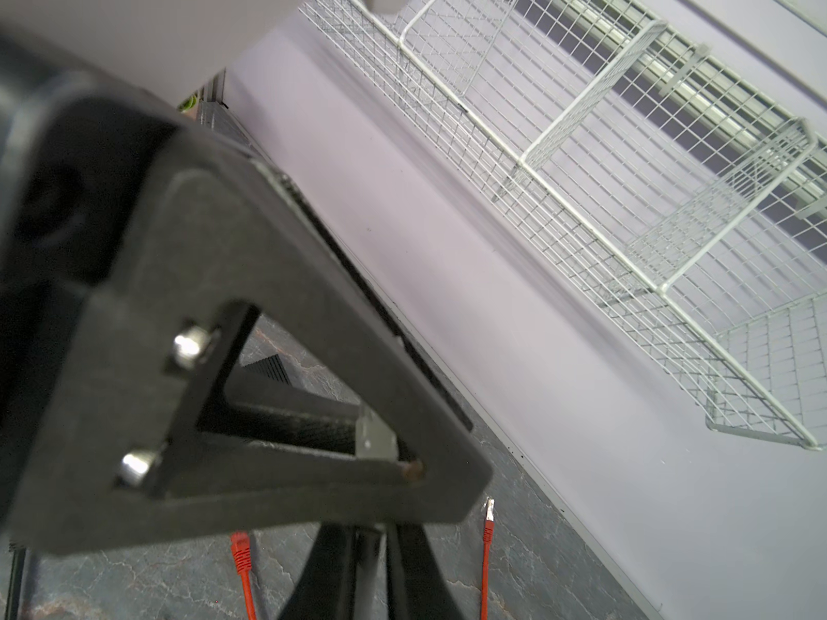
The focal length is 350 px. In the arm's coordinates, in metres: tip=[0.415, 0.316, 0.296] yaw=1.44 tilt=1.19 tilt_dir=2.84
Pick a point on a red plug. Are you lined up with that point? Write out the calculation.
Red plug: at (247, 588)
Spot straight below the gripper: (363, 496)
Gap right in the image ~ 0.017 m, ignoring height (the point only appears left of the landing spot because of the viewpoint)
Gap up in the image ~ -0.011 m
Image right, in the arm's axes = (cos(yaw), sin(yaw)) = (cos(1.44), sin(1.44)) = (0.130, 0.991)
Image up, in the arm's axes = (-sin(yaw), cos(yaw)) = (-0.991, 0.130)
Move = gap right * image right + gap up * image up = 0.017 * (0.130, 0.991) + (-0.011) * (-0.991, 0.130) = (0.013, 0.015) m
New position = tip + move = (0.415, 0.316) + (0.013, 0.015) = (0.428, 0.331) m
Distance to move = sqrt(0.013**2 + 0.015**2) = 0.01985 m
Lined up (within 0.02 m)? 0.01985 < 0.02, so yes
